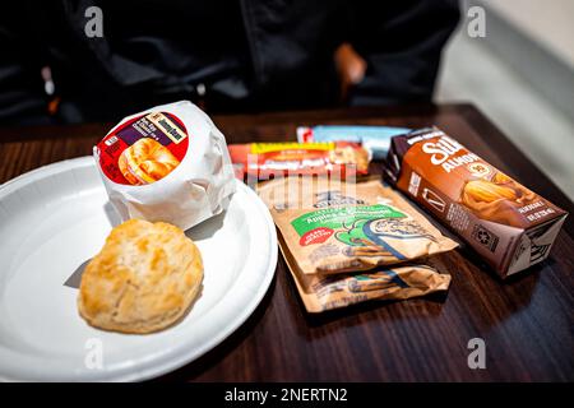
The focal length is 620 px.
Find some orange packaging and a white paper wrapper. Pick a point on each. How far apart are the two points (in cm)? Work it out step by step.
Orange packaging: pixel (475, 199), depth ≈ 37.3 cm
White paper wrapper: pixel (185, 180), depth ≈ 36.0 cm
Difference in the image plane ≈ 17.2 cm
Depth difference = 37.3 - 36.0 = 1.3 cm
Total distance = √(difference in the image plane² + depth difference²) = √(17.2² + 1.3²) = 17.2 cm
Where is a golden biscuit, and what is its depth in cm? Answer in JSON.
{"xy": [140, 278], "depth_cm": 32.8}
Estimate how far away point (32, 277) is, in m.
0.362
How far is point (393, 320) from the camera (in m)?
0.353
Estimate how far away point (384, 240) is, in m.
0.362
